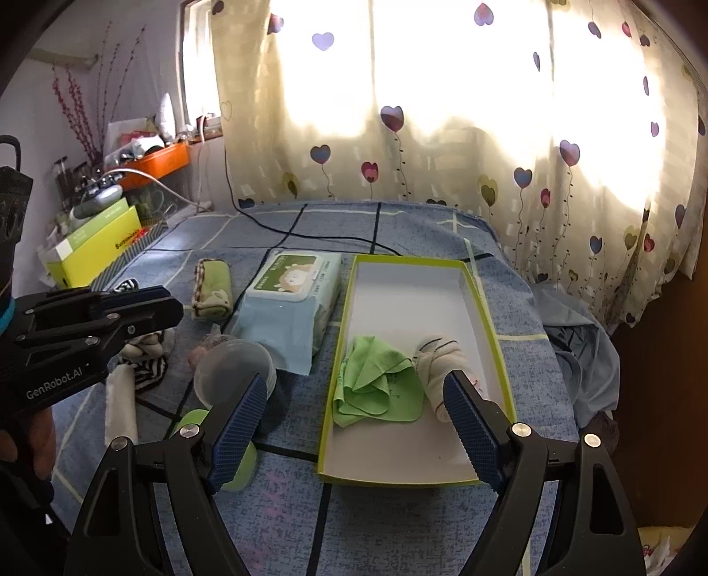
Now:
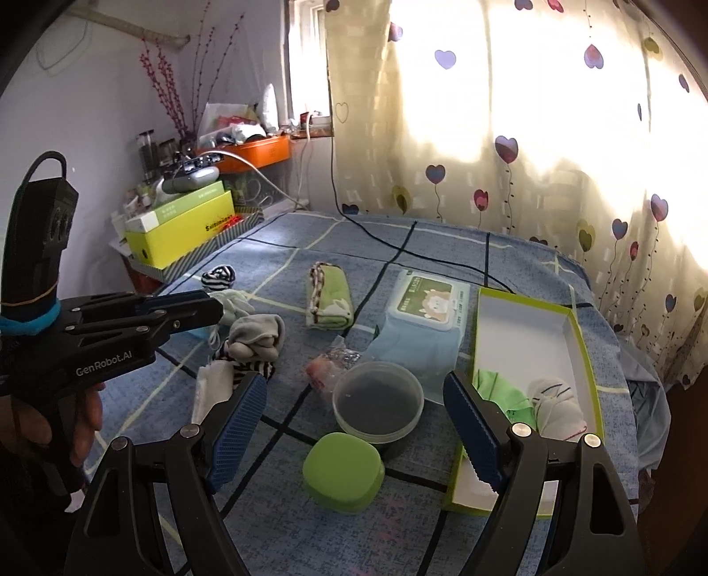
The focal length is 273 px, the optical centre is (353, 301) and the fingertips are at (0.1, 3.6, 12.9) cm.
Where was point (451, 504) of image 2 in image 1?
[321, 475]
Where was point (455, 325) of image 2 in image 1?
[311, 294]
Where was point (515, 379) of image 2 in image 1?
[394, 340]
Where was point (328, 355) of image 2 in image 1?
[203, 343]
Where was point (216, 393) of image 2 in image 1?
[119, 394]
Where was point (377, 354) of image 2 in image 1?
[238, 334]
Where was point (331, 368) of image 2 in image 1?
[203, 354]
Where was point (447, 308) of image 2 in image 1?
[304, 279]
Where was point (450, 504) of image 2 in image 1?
[320, 475]
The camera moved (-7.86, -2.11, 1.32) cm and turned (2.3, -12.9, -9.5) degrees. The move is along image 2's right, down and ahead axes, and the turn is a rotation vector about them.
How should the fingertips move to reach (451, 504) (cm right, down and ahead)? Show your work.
Same point in image 1: (321, 475)
Lens distortion: too large to triangulate
Depth by eye: about 14.8 cm
Right of the camera: about 7.1 cm
Down from the camera: about 14.7 cm
Offset = (right, down, depth) - fingertips = (7.1, 14.7, 14.8) - (0.1, 3.6, 12.9) = (7.0, 11.1, 1.9) cm
Would closing now pinch that exact spot? no
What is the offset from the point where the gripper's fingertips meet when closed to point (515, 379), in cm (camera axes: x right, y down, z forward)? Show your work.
Same point in image 1: (394, 340)
Lens distortion: too large to triangulate
Depth by eye: about 26.1 cm
Right of the camera: about 18.4 cm
Down from the camera: about 8.9 cm
Offset = (right, down, depth) - fingertips = (18.4, 8.9, 26.1) - (0.1, 3.6, 12.9) = (18.3, 5.3, 13.2) cm
Would closing now pinch that exact spot? no
